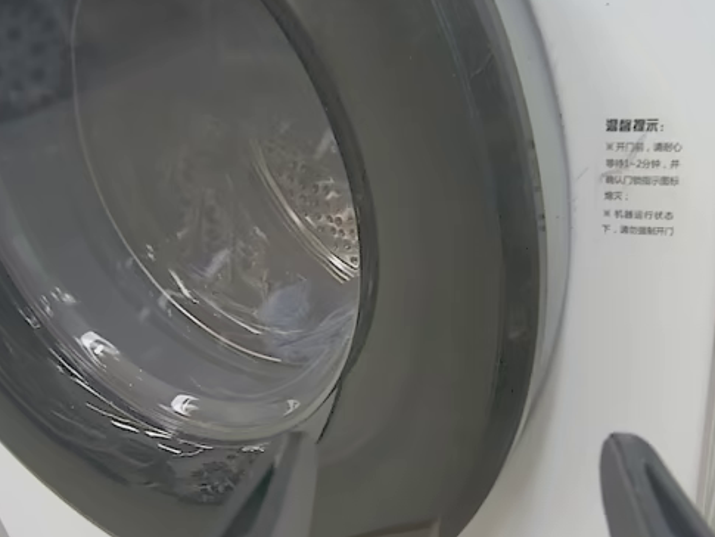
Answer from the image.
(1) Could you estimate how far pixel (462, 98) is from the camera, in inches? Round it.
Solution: From the viewpoint of this photo, pixel (462, 98) is 9 inches away.
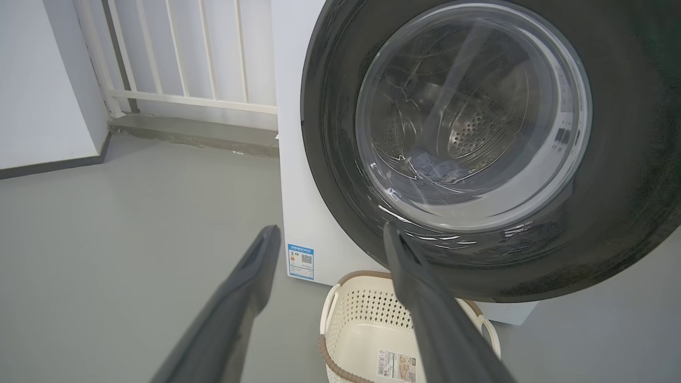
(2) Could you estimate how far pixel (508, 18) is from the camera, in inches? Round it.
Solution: From the viewpoint of this photo, pixel (508, 18) is 12 inches away.
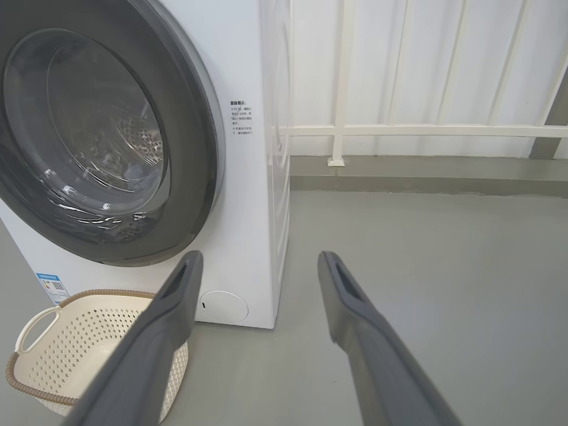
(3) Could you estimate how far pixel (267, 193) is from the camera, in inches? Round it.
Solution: From the viewpoint of this photo, pixel (267, 193) is 17 inches away.
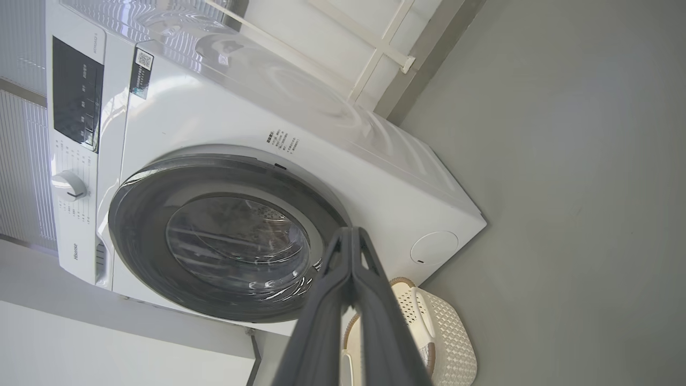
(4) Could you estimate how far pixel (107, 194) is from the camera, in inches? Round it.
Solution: From the viewpoint of this photo, pixel (107, 194) is 16 inches away.
